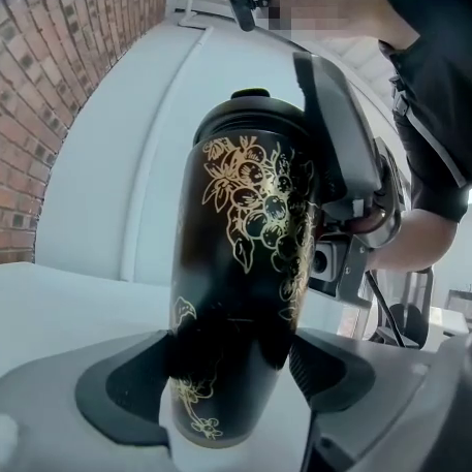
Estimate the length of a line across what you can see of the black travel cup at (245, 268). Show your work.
Physical size ≈ 7.8 cm
Edge pixels: (174, 261), (308, 276)
Apparent size = √((308 - 174)² + (276 - 261)²) = 135 px
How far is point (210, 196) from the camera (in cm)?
7.6
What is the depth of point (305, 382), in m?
0.08
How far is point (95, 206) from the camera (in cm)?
40.4
